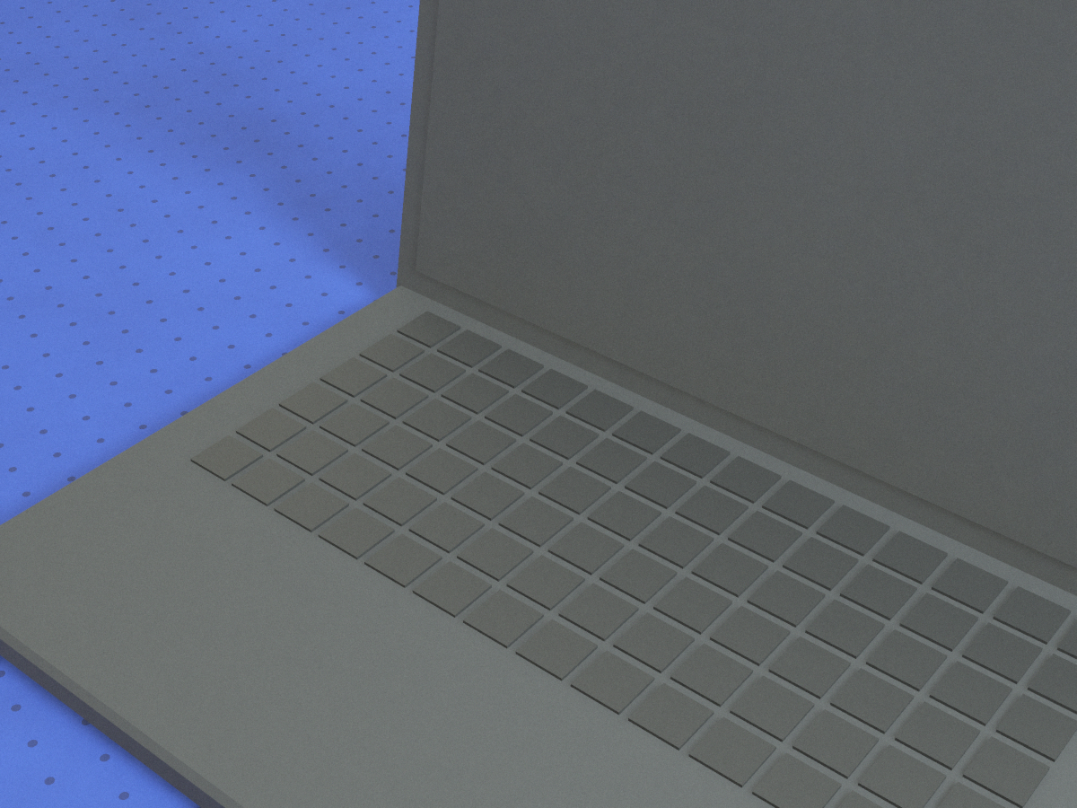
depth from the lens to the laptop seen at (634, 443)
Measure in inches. 19.5 inches
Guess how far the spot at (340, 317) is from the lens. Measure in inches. 22.7 inches
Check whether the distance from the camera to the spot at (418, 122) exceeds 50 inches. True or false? False
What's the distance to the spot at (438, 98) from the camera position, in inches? 20.9 inches
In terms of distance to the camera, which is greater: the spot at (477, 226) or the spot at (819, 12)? The spot at (477, 226)
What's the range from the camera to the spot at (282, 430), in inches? 19.6 inches
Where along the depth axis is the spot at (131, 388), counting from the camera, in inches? 21.2 inches
